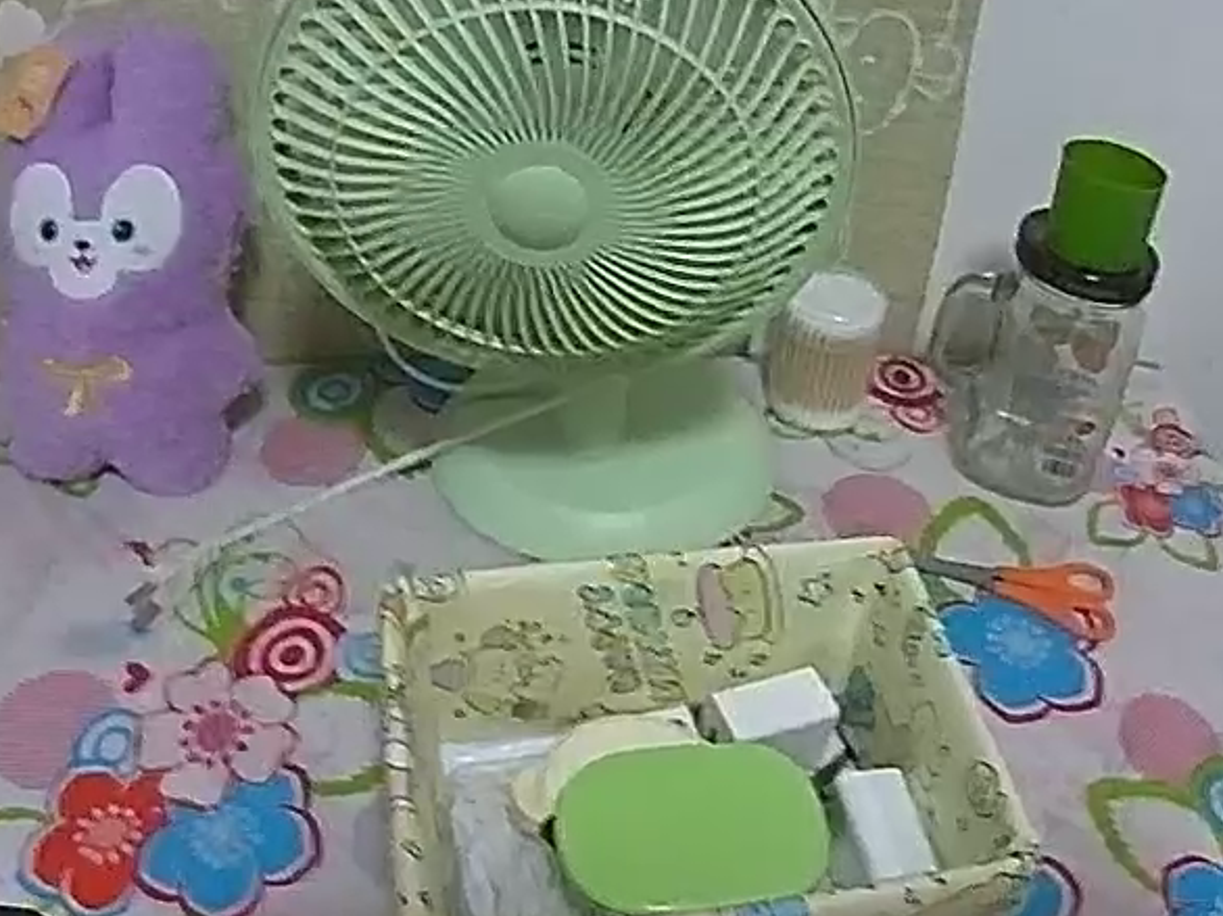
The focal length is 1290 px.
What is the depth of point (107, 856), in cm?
47.2
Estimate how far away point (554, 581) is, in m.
0.463
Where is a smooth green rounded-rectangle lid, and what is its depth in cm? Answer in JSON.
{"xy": [698, 821], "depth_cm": 43.0}
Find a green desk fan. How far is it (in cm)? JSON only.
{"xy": [560, 113], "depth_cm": 40.1}
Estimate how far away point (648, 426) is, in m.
0.643
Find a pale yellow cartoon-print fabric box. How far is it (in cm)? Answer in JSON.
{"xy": [547, 641], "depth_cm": 47.7}
